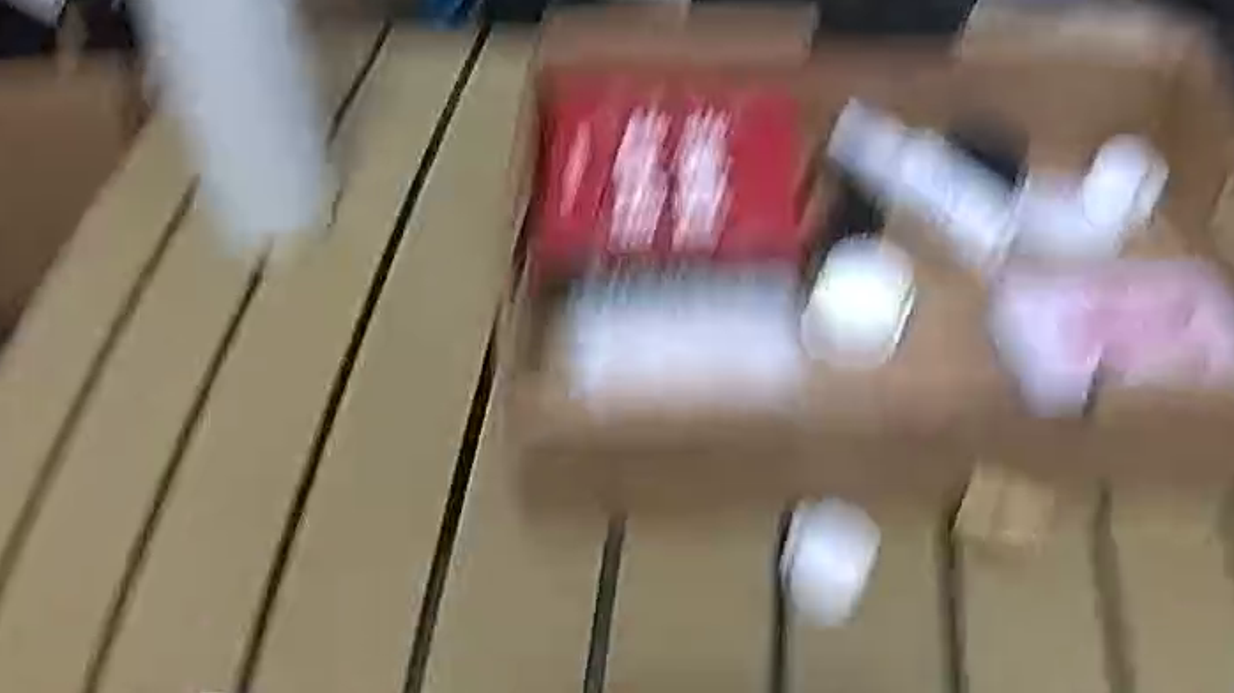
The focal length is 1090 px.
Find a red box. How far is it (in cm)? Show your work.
Position in the image: (670, 181)
Edges: (533, 175), (815, 175)
Size in the image = 815 - 533 = 282 px
True size ~ 11.6 cm
Distance = focal length * true size / size in the image = 1090 * 11.6 / 282 = 44.8 cm
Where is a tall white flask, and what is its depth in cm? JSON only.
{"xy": [220, 13], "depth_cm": 36.0}
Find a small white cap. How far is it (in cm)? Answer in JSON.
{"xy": [830, 555], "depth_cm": 35.6}
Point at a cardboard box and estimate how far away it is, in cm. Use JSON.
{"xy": [936, 402], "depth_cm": 33.2}
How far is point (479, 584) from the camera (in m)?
0.357
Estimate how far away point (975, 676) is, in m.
0.345
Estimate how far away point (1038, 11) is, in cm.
59.2
